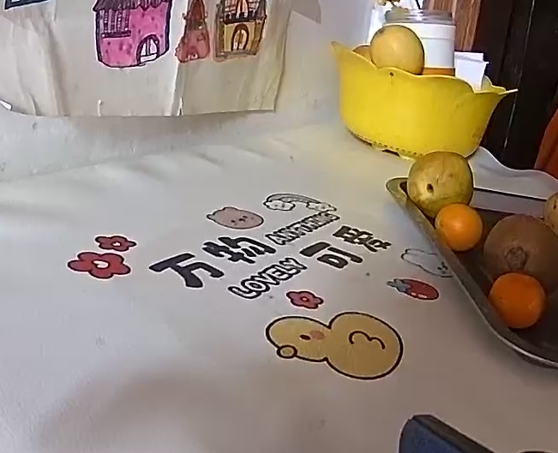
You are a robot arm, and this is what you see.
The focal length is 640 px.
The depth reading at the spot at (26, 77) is 0.377 m.
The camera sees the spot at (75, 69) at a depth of 0.419 m.
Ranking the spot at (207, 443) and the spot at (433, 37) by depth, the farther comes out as the spot at (433, 37).
